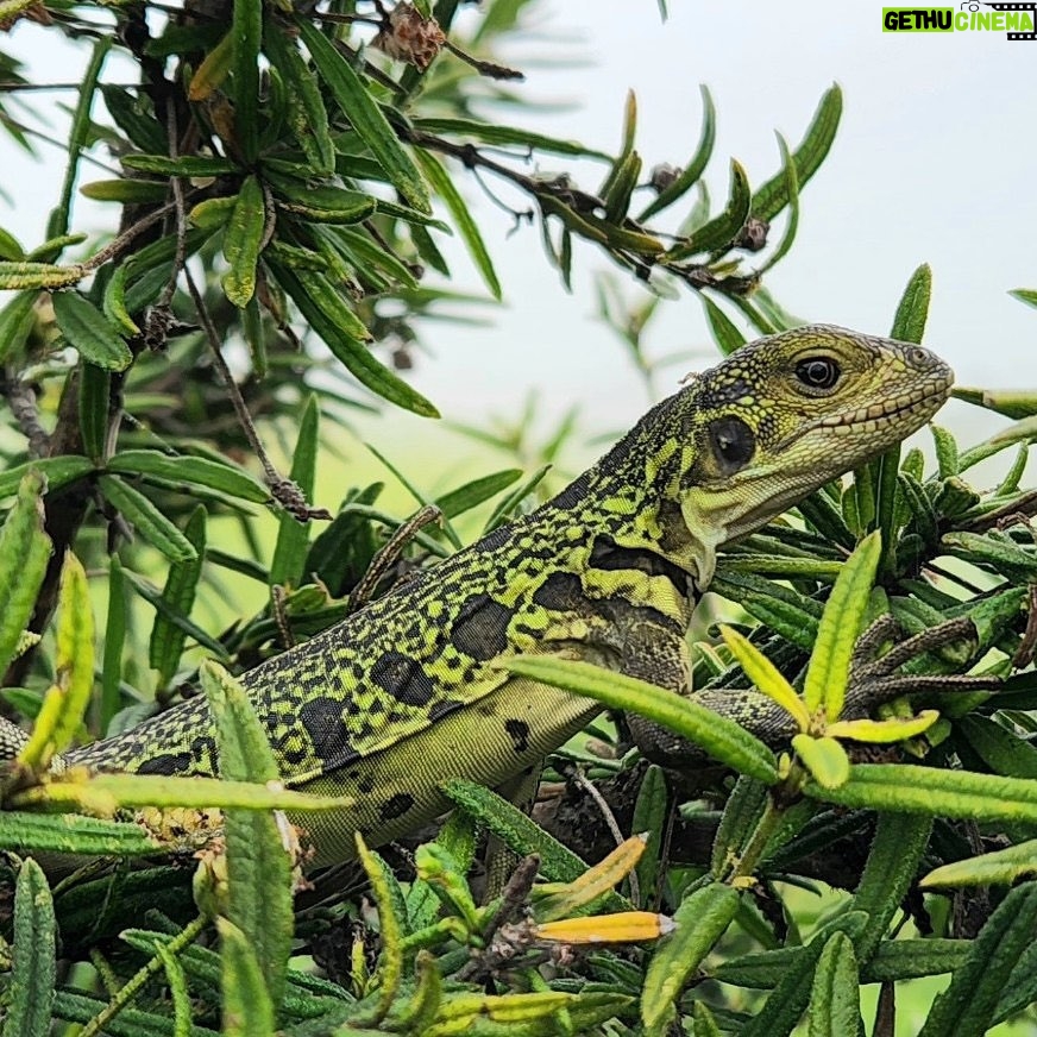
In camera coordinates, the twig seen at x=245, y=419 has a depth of 40.9 centimeters.
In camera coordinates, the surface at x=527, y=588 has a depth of 43.6 centimeters.
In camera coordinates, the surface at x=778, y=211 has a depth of 42.9 centimeters.
